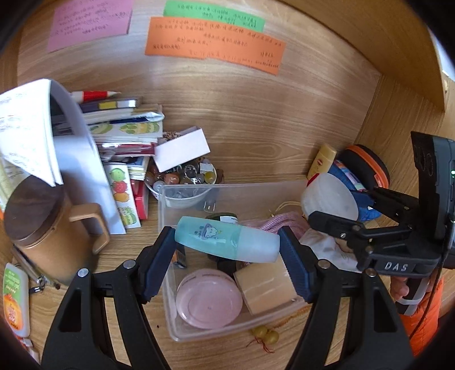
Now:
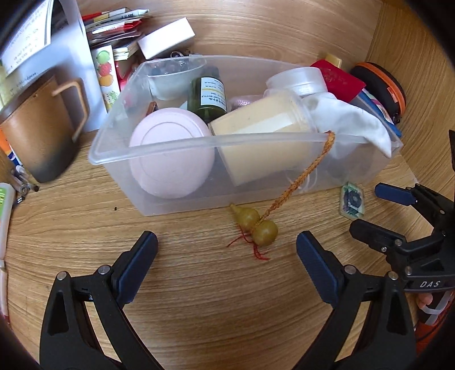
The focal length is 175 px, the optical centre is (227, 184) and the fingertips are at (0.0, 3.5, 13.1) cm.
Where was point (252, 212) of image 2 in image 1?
[263, 328]
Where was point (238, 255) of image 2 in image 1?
[253, 350]
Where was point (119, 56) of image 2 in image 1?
[135, 175]
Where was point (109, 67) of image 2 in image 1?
[125, 185]
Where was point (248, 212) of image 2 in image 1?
[261, 330]
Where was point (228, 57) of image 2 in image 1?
[242, 187]
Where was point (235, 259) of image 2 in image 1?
[251, 353]
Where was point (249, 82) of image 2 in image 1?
[257, 205]
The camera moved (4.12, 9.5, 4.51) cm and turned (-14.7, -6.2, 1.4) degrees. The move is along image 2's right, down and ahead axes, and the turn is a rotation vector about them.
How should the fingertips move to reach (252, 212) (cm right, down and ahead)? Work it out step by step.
In image 1: (263, 328)
Lens distortion: too large to triangulate
Estimated depth ≈ 12.3 cm
Right of the camera = (x - centre x) × depth / focal length = (252 - 227) × 12.3 / 175 = 1.8 cm
Down from the camera = (y - centre y) × depth / focal length = (212 - 184) × 12.3 / 175 = 2.0 cm
From the fingertips = (right, down, depth) - fingertips = (1.8, 2.0, 12.3) - (0.0, 3.5, 13.1) = (1.8, -1.5, -0.8) cm
Would closing now pinch that exact spot? maybe
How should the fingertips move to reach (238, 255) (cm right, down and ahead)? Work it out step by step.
In image 1: (253, 350)
Lens distortion: too large to triangulate
Estimated depth ≈ 11.9 cm
Right of the camera ≈ 0.8 cm
Down from the camera ≈ 5.2 cm
From the fingertips = (right, down, depth) - fingertips = (0.8, 5.2, 11.9) - (0.0, 3.5, 13.1) = (0.8, 1.7, -1.2) cm
Would closing now pinch that exact spot? maybe
